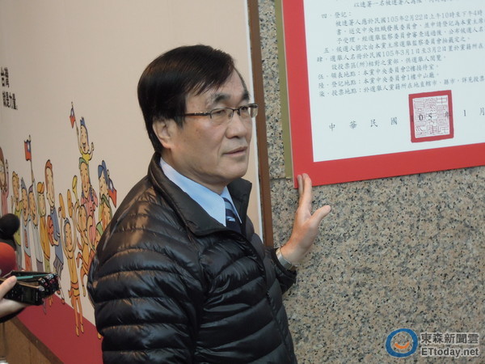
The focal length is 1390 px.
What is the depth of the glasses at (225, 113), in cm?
254.5
